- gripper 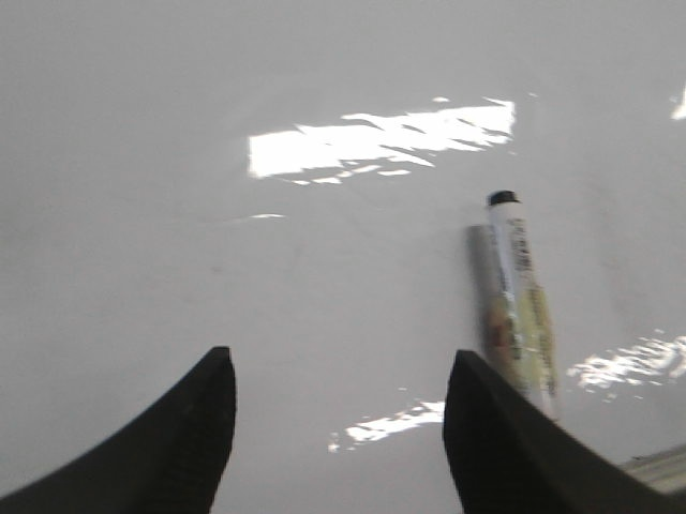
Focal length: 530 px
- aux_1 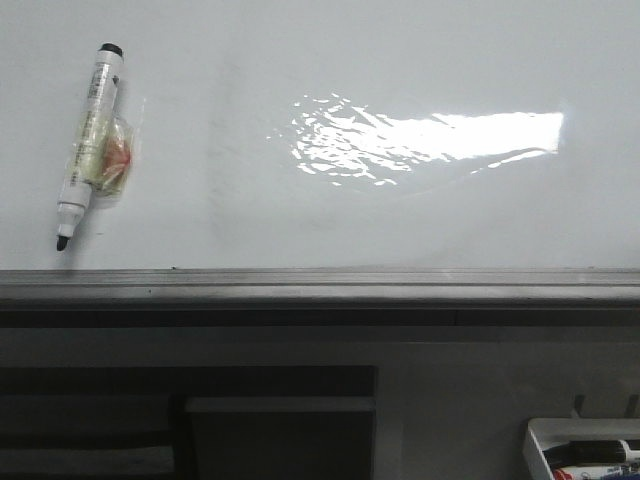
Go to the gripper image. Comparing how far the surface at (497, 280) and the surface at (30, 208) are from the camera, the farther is the surface at (497, 280).
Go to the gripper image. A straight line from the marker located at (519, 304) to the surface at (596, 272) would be 6.9cm long.
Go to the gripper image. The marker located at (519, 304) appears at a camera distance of 25.7cm.
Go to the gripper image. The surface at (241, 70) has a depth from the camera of 28.0cm.
